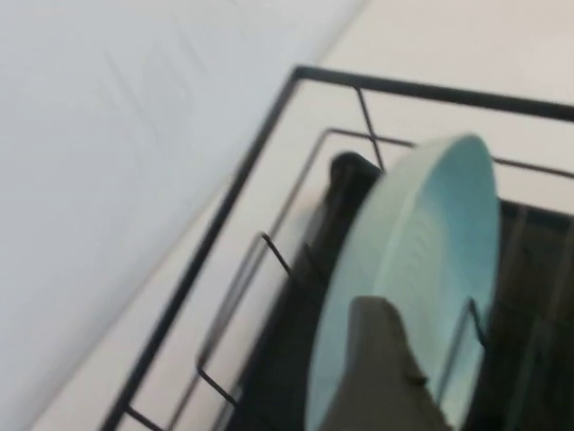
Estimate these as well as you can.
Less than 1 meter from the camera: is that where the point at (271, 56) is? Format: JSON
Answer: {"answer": true}
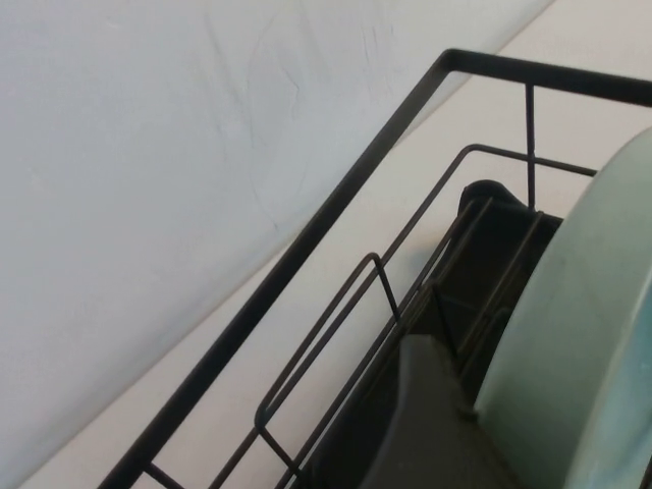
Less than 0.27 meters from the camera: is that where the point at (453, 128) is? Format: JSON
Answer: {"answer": false}
